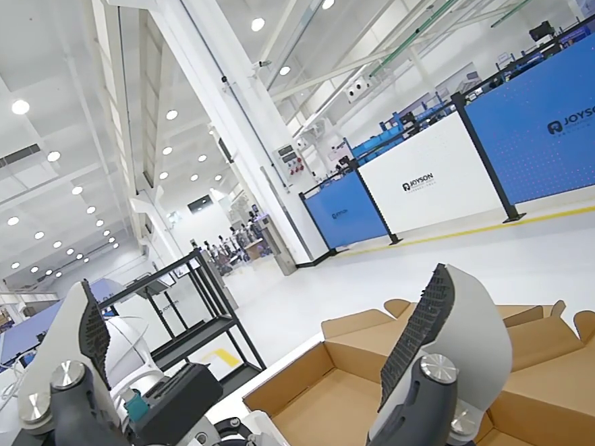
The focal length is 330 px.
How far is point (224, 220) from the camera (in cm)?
516.4
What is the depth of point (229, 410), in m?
0.721
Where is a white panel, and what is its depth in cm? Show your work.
Pixel: (426, 179)
Edges: (377, 207), (479, 157)
Span in pixels = sqrt((479 - 377)**2 + (207 - 157)**2) = 114 px
Actual span ~ 102.4 cm
Distance = focal length * actual span / span in pixels = 330 * 102.4 / 114 = 296.4 cm
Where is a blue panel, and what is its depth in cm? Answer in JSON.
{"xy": [588, 117], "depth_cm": 182.7}
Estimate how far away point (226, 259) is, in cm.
515.8
